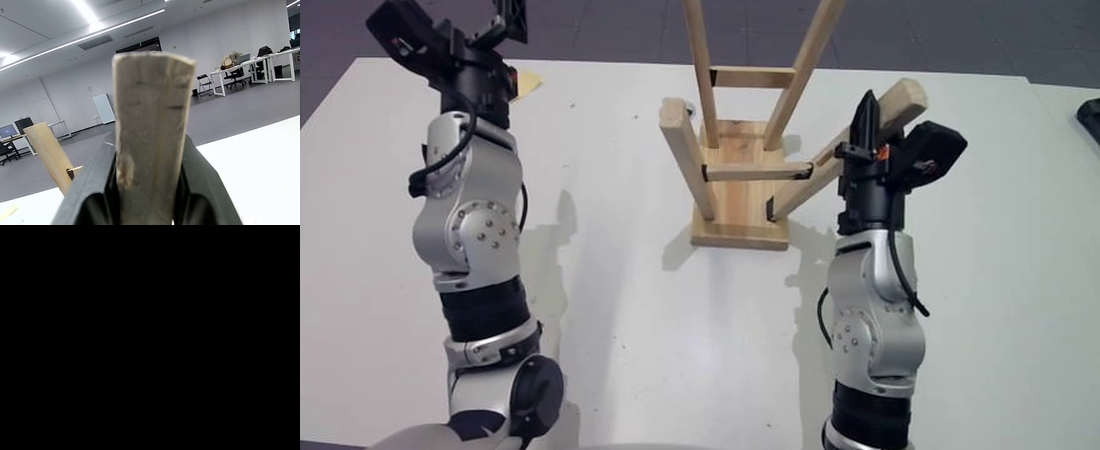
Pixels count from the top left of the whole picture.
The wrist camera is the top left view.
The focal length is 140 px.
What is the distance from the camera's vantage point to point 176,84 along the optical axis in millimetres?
53

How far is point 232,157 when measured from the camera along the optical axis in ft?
1.147

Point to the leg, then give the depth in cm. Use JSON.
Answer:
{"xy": [151, 117], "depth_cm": 5.6}

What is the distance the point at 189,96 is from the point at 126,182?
4.5cm

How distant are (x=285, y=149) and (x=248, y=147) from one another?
0.228 ft

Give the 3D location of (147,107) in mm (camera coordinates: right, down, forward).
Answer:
(0, -5, 55)

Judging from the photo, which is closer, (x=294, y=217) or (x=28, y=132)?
(x=294, y=217)

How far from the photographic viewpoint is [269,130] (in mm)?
406

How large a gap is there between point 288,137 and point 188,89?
0.452 metres

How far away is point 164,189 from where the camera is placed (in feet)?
0.206

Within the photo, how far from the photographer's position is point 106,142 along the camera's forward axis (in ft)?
0.245

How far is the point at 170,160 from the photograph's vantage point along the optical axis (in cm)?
6.0

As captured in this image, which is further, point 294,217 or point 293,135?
point 293,135

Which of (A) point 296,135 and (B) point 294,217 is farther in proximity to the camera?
(A) point 296,135

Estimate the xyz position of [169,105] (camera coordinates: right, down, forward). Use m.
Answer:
(0.008, -0.006, 0.055)

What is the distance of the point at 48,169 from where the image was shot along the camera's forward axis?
0.256 meters

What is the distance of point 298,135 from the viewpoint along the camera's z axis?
351 millimetres
